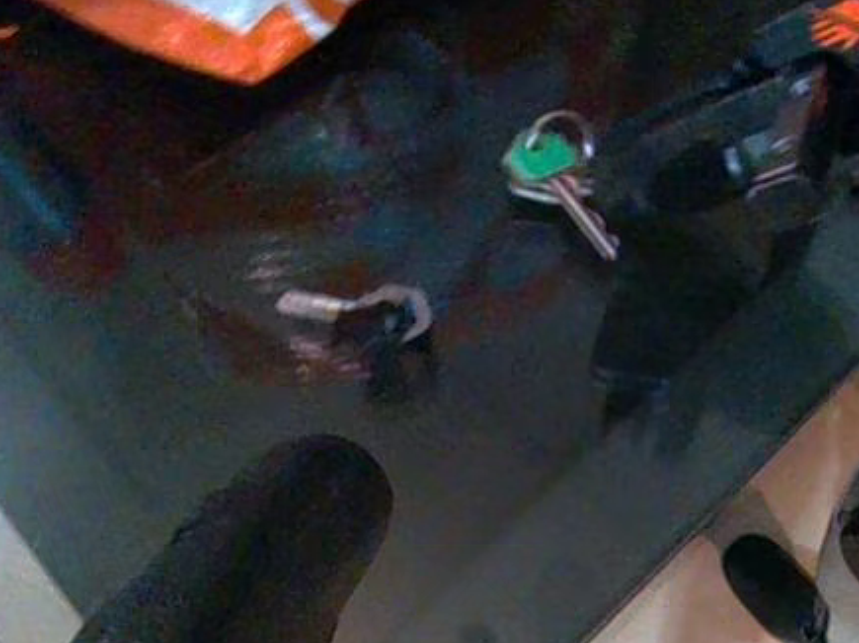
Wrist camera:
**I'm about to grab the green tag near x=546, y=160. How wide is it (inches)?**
0.6

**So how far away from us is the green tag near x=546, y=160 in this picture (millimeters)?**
254

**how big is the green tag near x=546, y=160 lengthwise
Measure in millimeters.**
24

